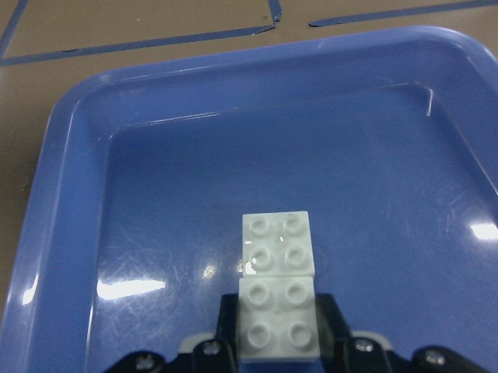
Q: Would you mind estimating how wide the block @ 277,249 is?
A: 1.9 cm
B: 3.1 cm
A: B
